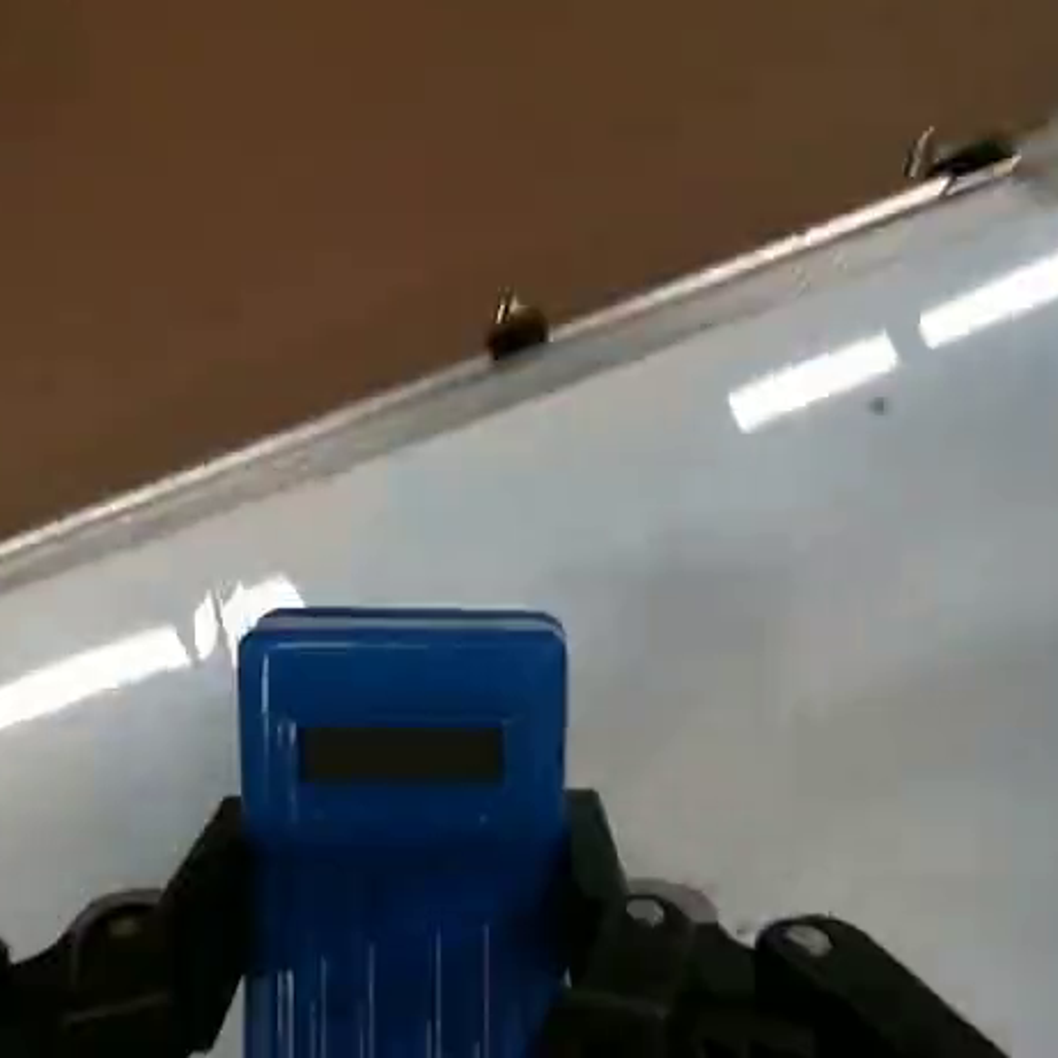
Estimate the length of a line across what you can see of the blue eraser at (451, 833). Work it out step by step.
Actual size: about 4.7 cm
Edge pixels: (249, 833), (565, 833)
Apparent size = 565 - 249 = 316 px
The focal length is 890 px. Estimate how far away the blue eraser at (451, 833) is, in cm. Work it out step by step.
Depth = focal length * actual size / apparent size = 890 * 4.7 / 316 = 13.2 cm
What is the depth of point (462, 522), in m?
0.240
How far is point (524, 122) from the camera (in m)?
0.249
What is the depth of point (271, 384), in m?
0.260
